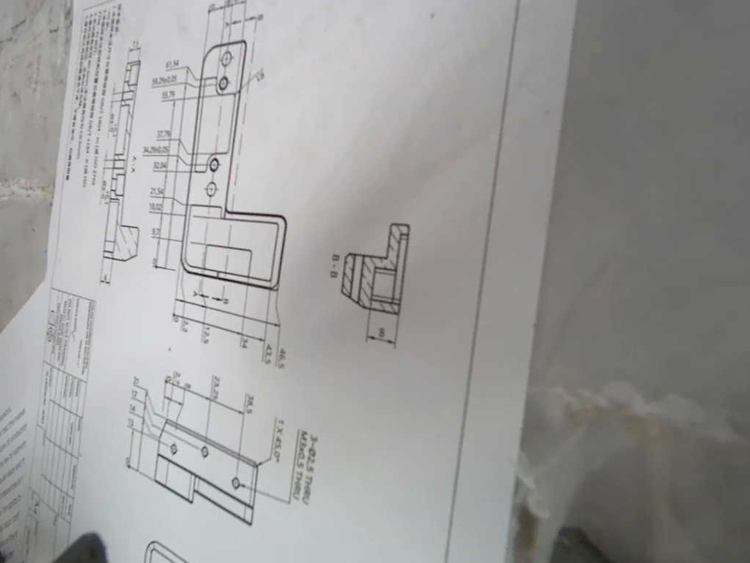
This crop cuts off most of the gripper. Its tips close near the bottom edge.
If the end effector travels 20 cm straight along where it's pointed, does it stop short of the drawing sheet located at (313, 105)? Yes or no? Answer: no
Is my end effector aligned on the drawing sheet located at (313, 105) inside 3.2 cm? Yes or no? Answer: no
